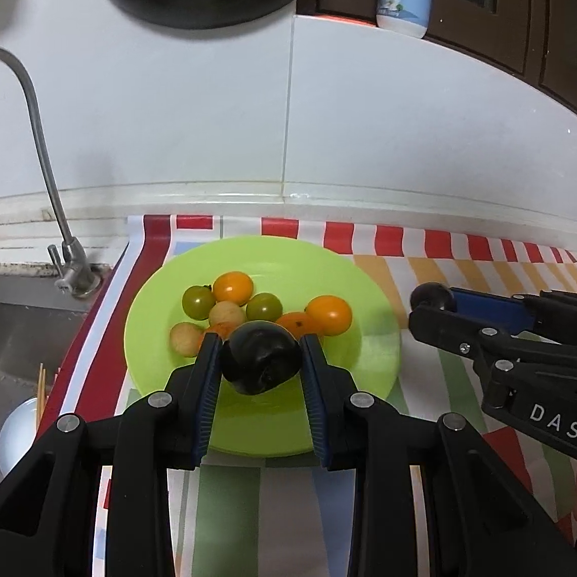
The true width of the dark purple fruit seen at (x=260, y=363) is 2.7 centimetres.
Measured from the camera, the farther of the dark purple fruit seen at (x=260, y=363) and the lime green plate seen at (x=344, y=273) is the lime green plate.
